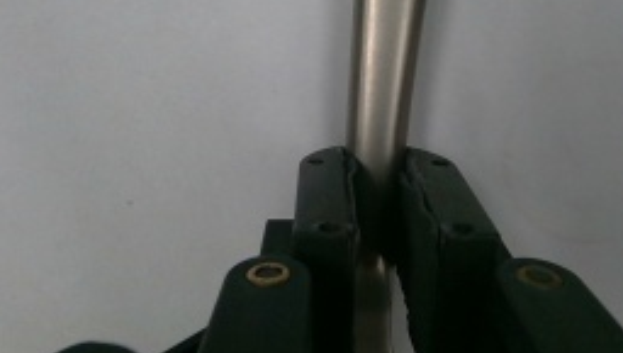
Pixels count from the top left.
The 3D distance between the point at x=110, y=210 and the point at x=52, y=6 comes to four centimetres.
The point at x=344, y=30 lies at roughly ten centimetres from the camera.
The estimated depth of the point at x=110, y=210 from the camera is eleven centimetres.
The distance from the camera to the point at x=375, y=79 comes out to nine centimetres.
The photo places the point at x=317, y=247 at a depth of seven centimetres.
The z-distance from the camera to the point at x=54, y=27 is ten centimetres.
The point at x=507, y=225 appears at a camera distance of eleven centimetres.
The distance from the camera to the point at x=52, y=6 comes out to ten centimetres.
